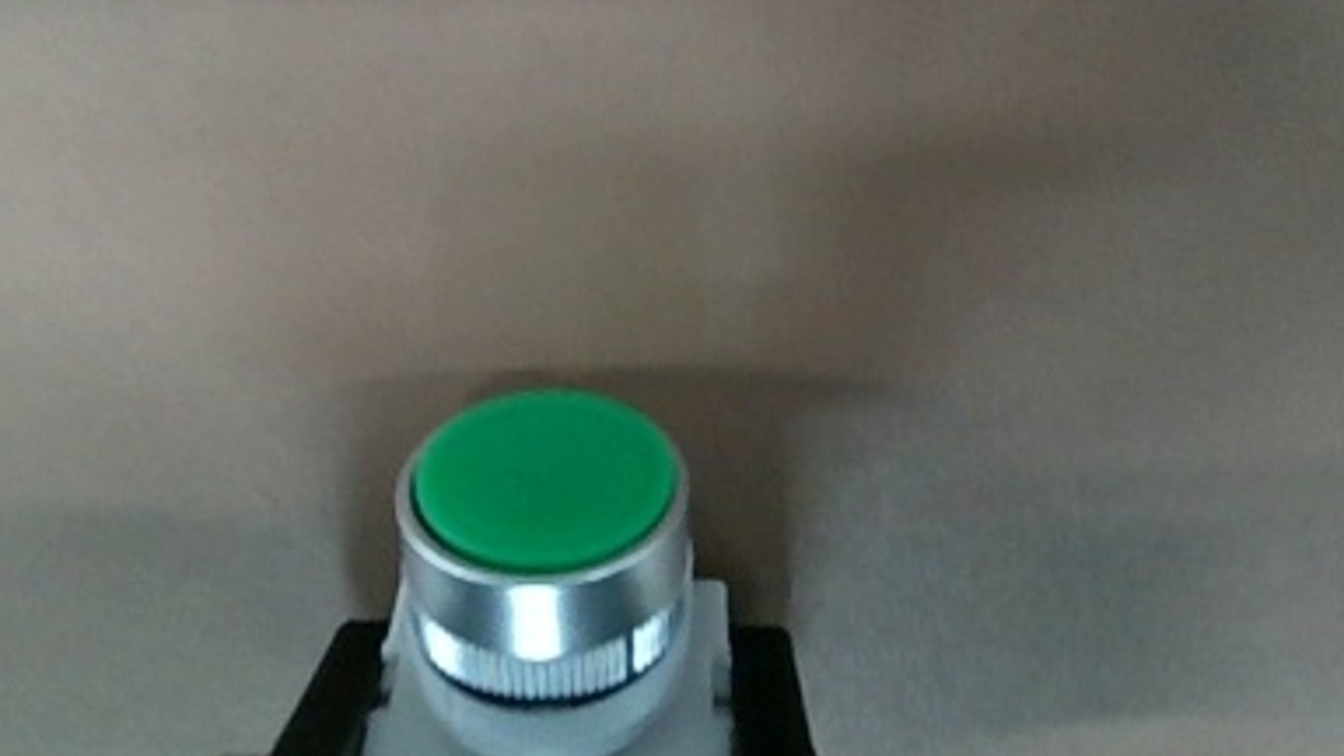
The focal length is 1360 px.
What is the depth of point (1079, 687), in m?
0.163
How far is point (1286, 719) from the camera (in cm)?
16.5
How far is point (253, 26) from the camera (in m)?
0.125
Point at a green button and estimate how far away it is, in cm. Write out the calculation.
Position in the image: (544, 481)
Endpoints: (414, 481), (677, 481)
Size in pixels = 677 - 414 = 263 px
True size ≈ 2.4 cm
Distance from the camera = focal length × true size / size in pixels = 1360 × 2.4 / 263 = 12.4 cm
